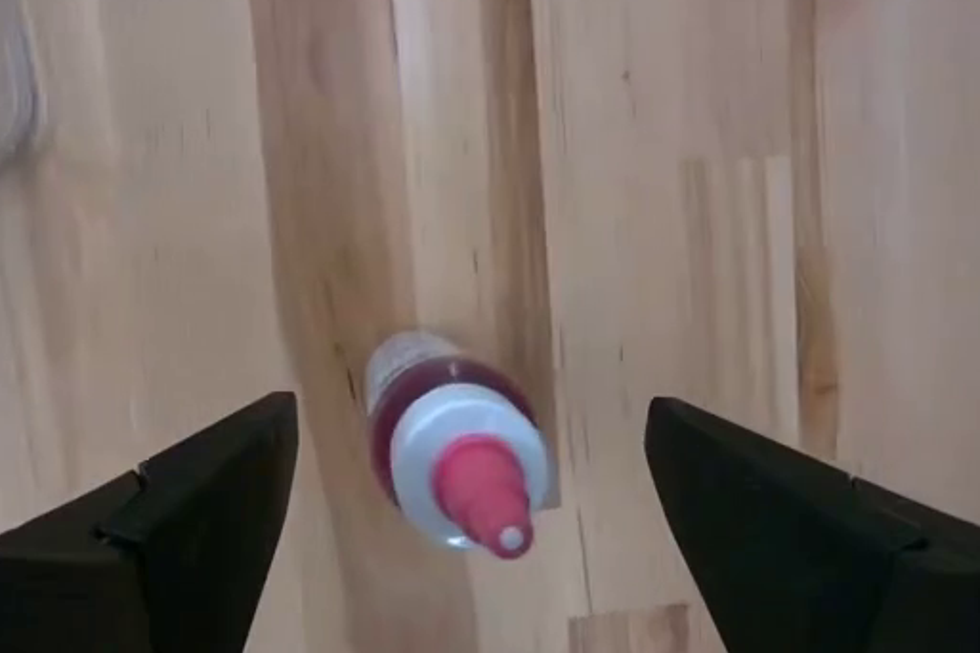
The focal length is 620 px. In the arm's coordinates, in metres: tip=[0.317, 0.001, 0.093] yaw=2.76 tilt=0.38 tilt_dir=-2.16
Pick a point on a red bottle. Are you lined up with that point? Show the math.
Red bottle: at (453, 447)
Spot straight below the gripper: (486, 429)
Error right in the picture ≈ -0.007 m
Error up in the picture ≈ -0.002 m
Picture right, in the arm's axes = (cos(yaw), sin(yaw)) = (cos(2.76), sin(2.76)) = (-0.928, 0.372)
Picture up, in the arm's axes = (-sin(yaw), cos(yaw)) = (-0.372, -0.928)
Move = error right × picture right + error up × picture up = -0.007 × (-0.928, 0.372) + (-0.002) × (-0.372, -0.928) = (0.007, -0.001) m
Target = tip + move = (0.317, 0.001) + (0.007, -0.001) = (0.324, 0.000) m
Distance to move = √(0.007² + (-0.001)²) = 0.007 m
Lined up (within 0.02 m)? 0.007 < 0.02, so yes
